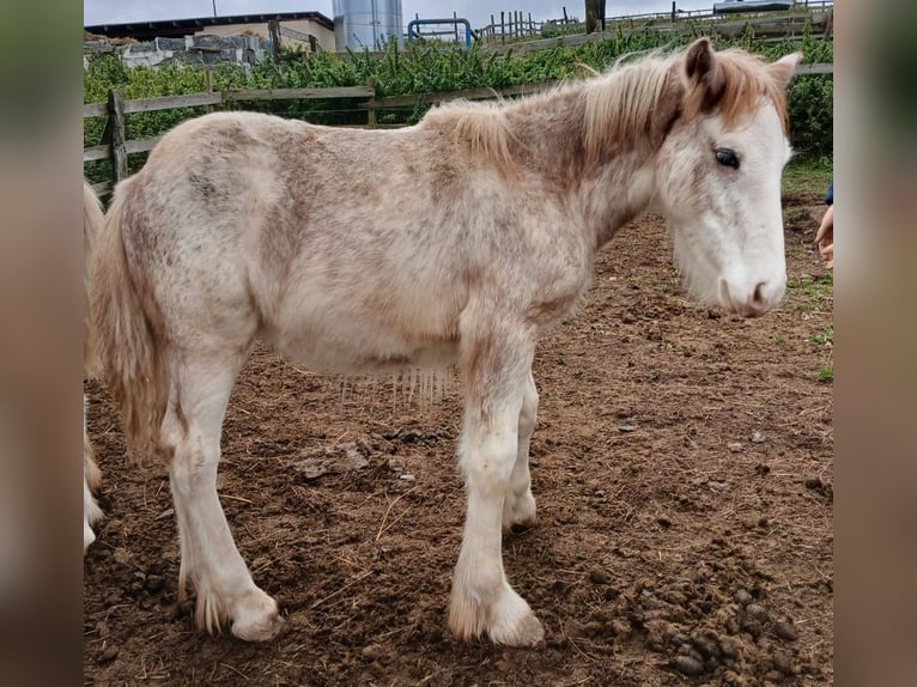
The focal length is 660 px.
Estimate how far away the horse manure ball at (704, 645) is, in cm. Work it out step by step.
Opposite edges: (690, 642), (717, 642)
Physical size: about 10.2 cm
Size in pixels = 717 - 690 = 27 px
Distance = focal length * physical size / size in pixels = 660 * 10.2 / 27 = 249.3 cm
